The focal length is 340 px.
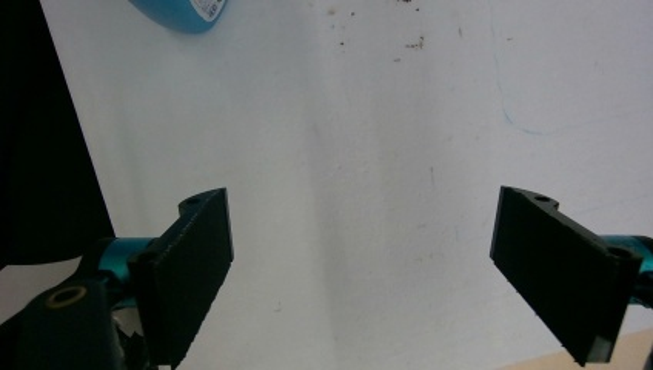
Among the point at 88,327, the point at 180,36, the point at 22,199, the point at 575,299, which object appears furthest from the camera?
the point at 22,199

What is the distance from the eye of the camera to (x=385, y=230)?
25.8 cm

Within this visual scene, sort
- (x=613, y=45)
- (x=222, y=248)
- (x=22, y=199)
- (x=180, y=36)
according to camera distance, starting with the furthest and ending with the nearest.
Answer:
1. (x=22, y=199)
2. (x=613, y=45)
3. (x=180, y=36)
4. (x=222, y=248)

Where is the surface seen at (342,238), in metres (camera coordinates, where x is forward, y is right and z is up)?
(0.255, 0.013, -0.041)

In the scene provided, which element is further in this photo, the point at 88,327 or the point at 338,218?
the point at 338,218

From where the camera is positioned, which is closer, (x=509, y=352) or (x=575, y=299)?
(x=575, y=299)

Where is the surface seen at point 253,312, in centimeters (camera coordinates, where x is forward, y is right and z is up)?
(25.6, -5.6, -9.8)

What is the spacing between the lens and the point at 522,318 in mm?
281

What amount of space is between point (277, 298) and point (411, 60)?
20.3 cm

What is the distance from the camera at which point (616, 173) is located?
271 mm

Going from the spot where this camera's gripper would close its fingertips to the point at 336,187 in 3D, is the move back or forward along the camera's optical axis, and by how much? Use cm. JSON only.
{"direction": "forward", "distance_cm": 13.7}

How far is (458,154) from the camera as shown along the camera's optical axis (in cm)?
25.5

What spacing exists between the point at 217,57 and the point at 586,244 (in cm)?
22.7

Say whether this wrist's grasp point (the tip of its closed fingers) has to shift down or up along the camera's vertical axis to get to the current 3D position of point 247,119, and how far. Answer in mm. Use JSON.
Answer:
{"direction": "up", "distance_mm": 52}

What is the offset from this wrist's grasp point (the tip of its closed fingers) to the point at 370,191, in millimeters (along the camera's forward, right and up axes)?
(140, 24, 1)

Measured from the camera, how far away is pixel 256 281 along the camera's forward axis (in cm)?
25.3

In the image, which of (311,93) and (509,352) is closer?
(311,93)

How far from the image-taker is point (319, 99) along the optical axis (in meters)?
0.239

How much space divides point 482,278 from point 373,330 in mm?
99

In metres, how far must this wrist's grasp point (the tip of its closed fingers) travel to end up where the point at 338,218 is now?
0.141

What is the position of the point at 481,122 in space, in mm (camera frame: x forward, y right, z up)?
(254, 118, 47)

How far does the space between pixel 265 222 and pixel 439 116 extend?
0.152 metres

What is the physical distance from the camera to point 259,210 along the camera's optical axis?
246mm

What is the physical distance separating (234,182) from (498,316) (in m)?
0.240

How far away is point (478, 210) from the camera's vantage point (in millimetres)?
263

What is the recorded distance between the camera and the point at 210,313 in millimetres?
253

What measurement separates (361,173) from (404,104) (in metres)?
0.060
